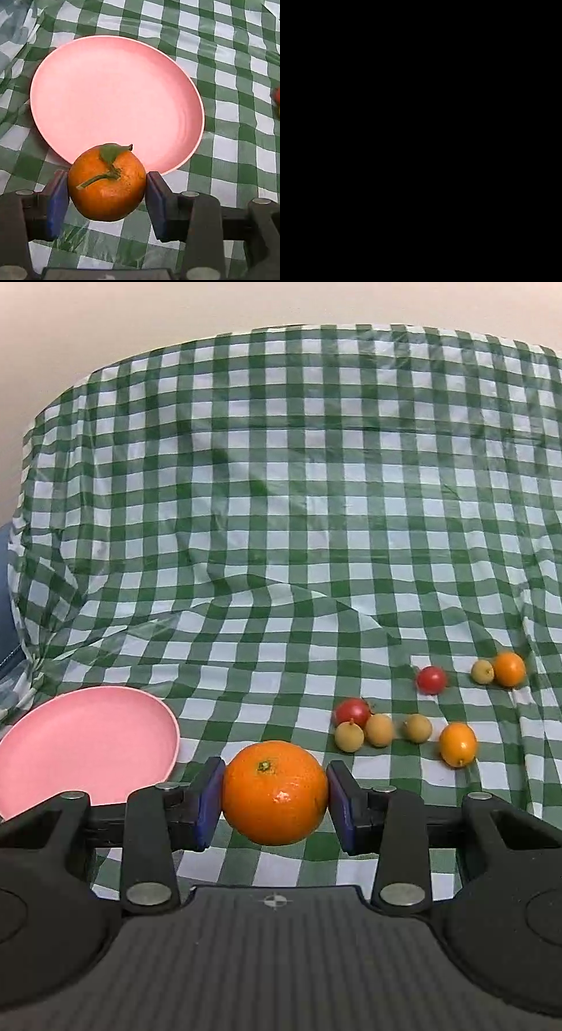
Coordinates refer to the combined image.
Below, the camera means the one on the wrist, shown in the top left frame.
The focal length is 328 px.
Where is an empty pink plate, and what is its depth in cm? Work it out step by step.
Location: (117, 96)
Edge pixels: (30, 92), (203, 112)
Apparent size = sqrt((203 - 30)^2 + (112 - 92)^2) = 174 px
Physical size ≈ 20.1 cm
Depth = focal length * physical size / apparent size = 328 * 20.1 / 174 = 37.9 cm
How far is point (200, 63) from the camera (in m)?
0.46
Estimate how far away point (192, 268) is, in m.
0.06
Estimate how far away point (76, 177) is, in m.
0.14
